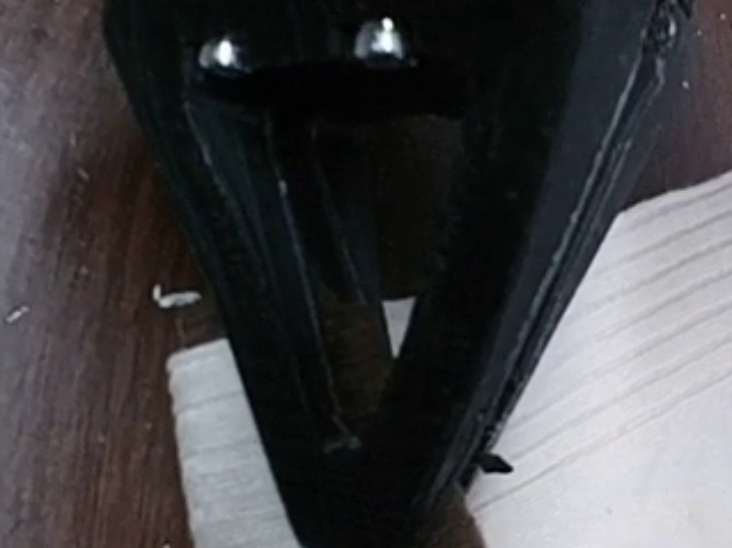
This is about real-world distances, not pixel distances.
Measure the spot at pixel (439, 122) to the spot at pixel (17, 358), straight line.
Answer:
About 93 mm
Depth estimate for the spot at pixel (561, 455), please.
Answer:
About 141 mm
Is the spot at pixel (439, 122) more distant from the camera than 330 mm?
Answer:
No
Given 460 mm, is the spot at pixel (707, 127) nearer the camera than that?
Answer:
Yes
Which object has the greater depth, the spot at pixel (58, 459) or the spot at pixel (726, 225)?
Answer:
The spot at pixel (726, 225)
